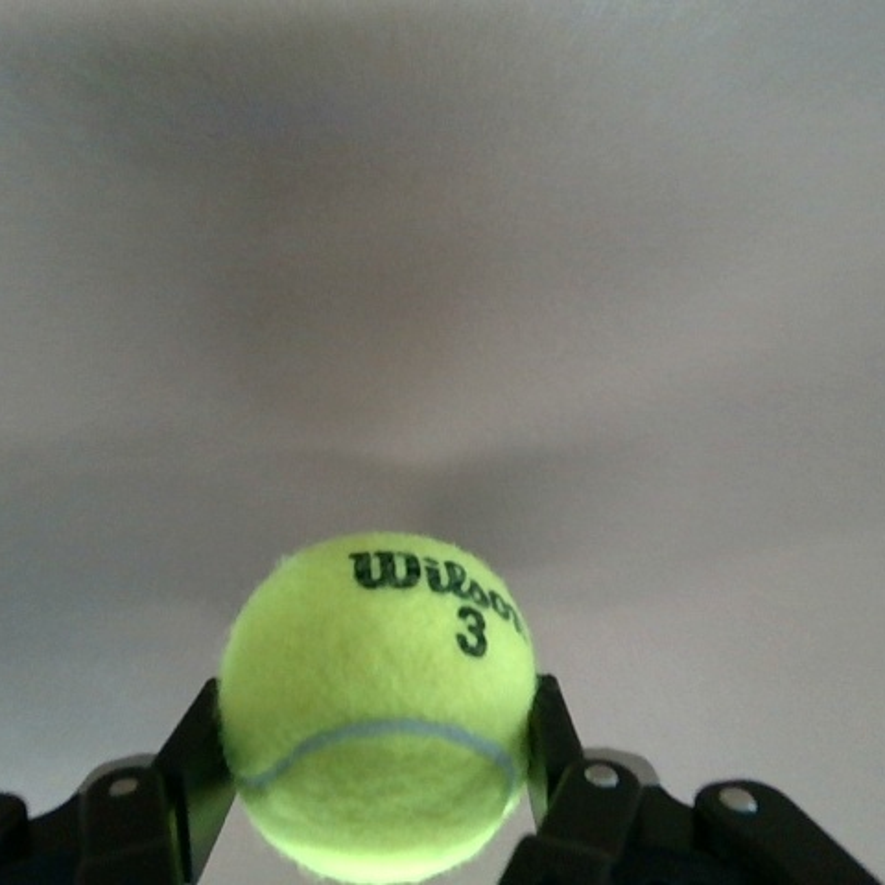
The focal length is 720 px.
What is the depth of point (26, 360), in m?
0.179
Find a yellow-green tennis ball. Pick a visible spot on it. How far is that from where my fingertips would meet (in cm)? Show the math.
Where the fingertips would meet: at (381, 705), depth ≈ 16.4 cm
Yellow-green tennis ball: at (377, 673), depth ≈ 12.1 cm
Forward = object depth − fingertip depth = 12.1 − 16.4 = -4.3 cm
Right of the fingertips ≈ 0.2 cm
Down from the fingertips ≈ -2.1 cm
Total distance = √(forward² + right² + down²) = √((-4.3)² + 0.2² + (-2.1)²) = 4.8 cm
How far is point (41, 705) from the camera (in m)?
0.246
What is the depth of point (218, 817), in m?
0.136
